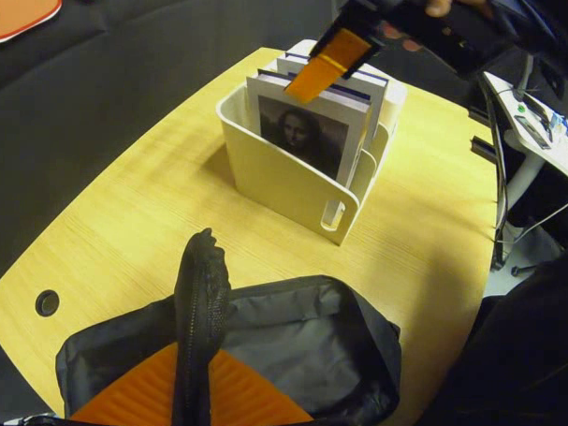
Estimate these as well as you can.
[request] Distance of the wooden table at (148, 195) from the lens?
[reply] 52.0 centimeters
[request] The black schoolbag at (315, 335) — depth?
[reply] 38.5 centimeters
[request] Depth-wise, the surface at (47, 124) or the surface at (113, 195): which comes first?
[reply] the surface at (47, 124)
